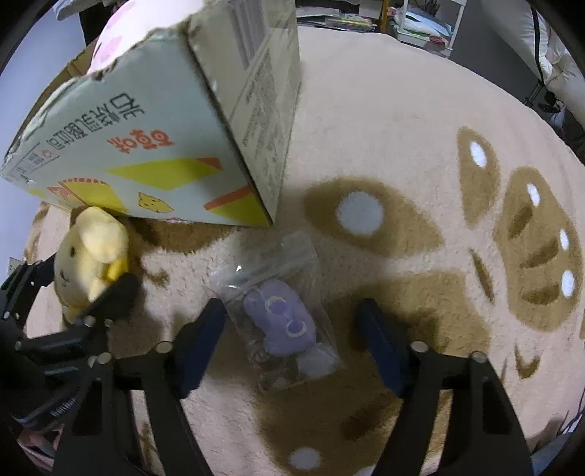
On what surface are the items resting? A beige and brown patterned fabric
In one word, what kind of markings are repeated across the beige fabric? Spots
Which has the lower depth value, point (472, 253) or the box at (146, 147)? the box at (146, 147)
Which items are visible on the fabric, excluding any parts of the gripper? A box, a purple item in clear plastic, and a yellowish item
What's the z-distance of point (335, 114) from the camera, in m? approx. 0.151 meters
